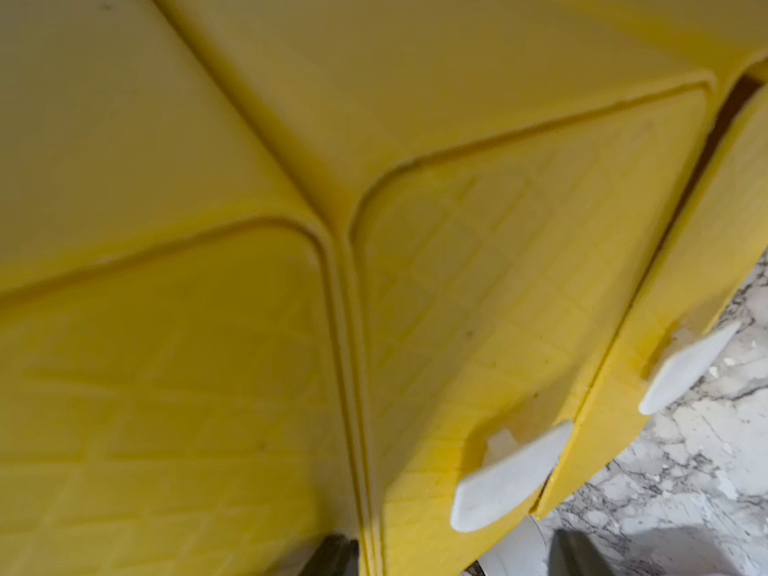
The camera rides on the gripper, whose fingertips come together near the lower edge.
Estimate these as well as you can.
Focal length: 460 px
Question: Is the yellow drawer at (65, 450) less than 20 centimeters from where the fingers end?
Answer: Yes.

